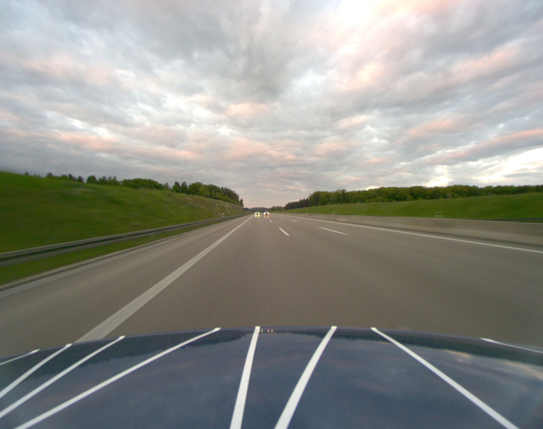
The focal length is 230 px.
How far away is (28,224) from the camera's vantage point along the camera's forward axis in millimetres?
9265

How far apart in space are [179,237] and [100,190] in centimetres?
969

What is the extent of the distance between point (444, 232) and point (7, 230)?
2038cm

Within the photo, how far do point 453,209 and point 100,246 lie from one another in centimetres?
4937

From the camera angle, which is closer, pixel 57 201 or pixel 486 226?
pixel 486 226

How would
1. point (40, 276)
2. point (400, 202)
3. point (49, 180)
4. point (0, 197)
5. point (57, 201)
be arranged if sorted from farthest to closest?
point (400, 202) > point (49, 180) > point (57, 201) > point (0, 197) > point (40, 276)

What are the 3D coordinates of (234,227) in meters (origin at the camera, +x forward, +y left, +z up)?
(23.47, 4.06, -1.33)

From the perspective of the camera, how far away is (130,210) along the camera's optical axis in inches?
713

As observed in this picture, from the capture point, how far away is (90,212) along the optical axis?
1340 cm

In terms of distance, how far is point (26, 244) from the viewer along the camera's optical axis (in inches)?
310

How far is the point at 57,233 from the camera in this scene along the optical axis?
32.6 ft

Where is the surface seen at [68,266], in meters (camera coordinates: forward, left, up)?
(6.91, 6.60, -1.68)

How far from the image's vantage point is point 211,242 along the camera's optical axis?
12.4 metres

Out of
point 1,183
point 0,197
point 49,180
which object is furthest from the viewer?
point 49,180

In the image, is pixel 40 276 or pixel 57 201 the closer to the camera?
pixel 40 276

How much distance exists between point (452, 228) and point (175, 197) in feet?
115

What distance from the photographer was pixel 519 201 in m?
31.9

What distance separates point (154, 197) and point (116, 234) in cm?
1625

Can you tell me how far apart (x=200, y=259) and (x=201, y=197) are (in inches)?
2100

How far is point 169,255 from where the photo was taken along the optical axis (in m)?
8.87

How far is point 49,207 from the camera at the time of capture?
11.3 meters

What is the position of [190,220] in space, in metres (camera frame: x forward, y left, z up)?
(28.06, 10.43, -0.77)

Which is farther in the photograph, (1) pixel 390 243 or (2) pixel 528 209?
(2) pixel 528 209
